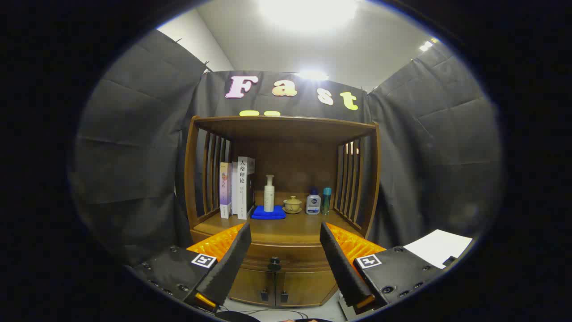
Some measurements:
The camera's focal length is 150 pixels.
Q1. how far the point at (x=222, y=79) from the point at (x=396, y=86)
(in inches) Number only.
A1. 65.9

Q2. Farther one, the point at (x=171, y=224) or the point at (x=368, y=85)?
A2. point at (x=368, y=85)

Q3. Please compute the straight-line distance between the point at (x=368, y=85) and the point at (x=340, y=207). (in inches) Number only.
A3. 85.4

Q4. how far away is the point at (x=414, y=158) from the camera in this shot
(in inches) Number only.
A4. 29.9

